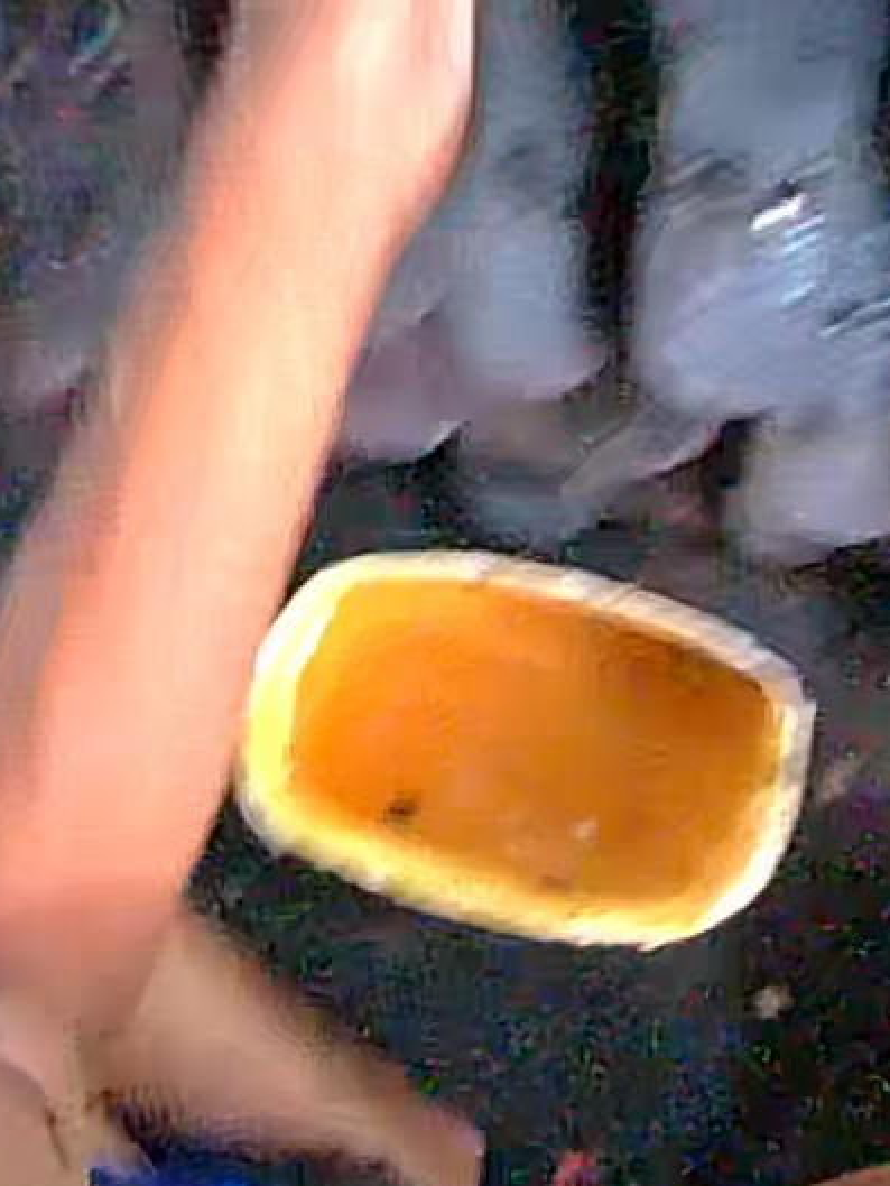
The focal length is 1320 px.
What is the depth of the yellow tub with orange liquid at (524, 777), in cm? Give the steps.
Edge pixels: (247, 693), (800, 806)
Physical size ≈ 21.0 cm
Size in the image = √((800 - 247)² + (806 - 693)²) = 564 px
Distance = focal length × physical size / size in the image = 1320 × 21.0 / 564 = 49.1 cm
